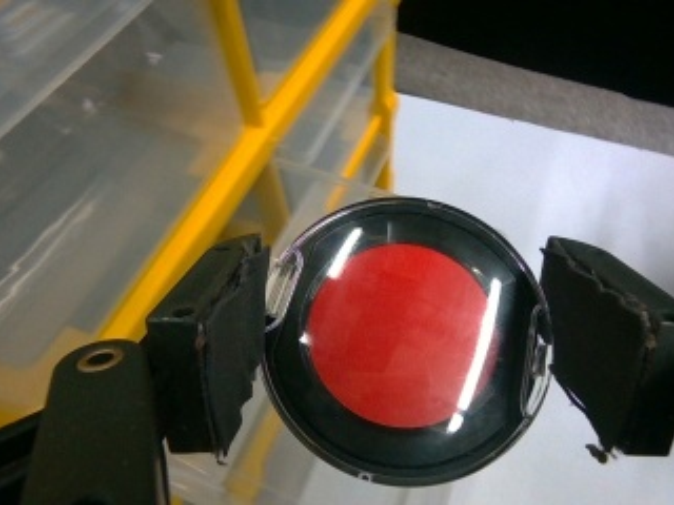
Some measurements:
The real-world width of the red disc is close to 33mm.
